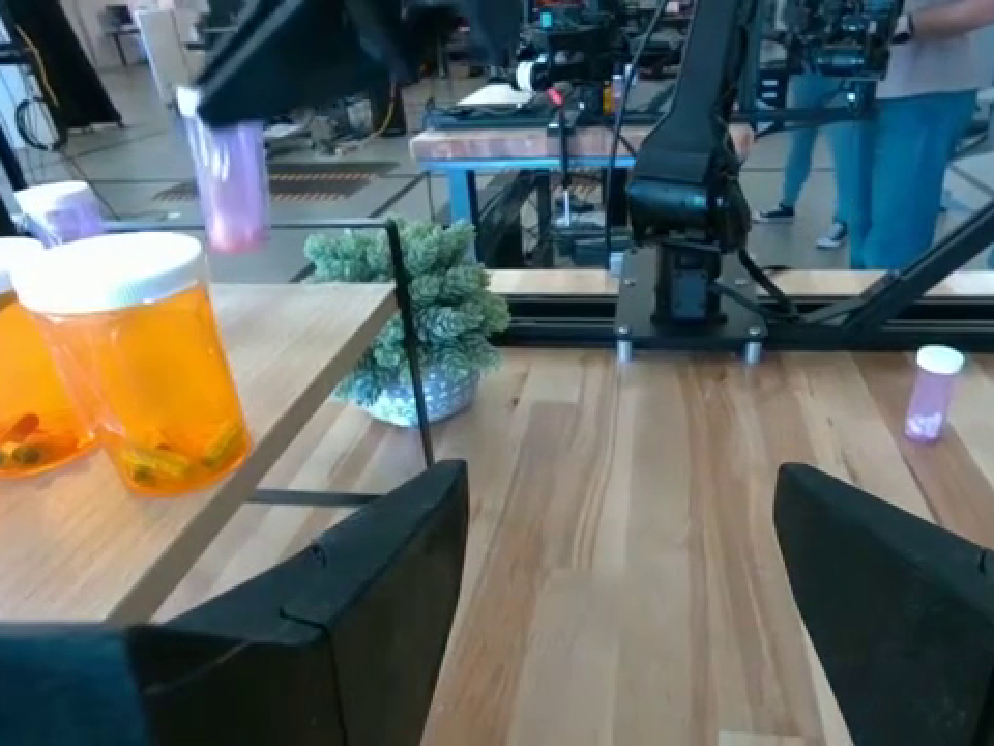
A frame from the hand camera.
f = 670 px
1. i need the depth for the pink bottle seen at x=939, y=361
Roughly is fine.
0.43 metres.
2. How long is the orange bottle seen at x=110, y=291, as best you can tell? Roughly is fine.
0.08 metres.
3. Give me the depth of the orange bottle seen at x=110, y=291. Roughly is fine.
0.17 metres.
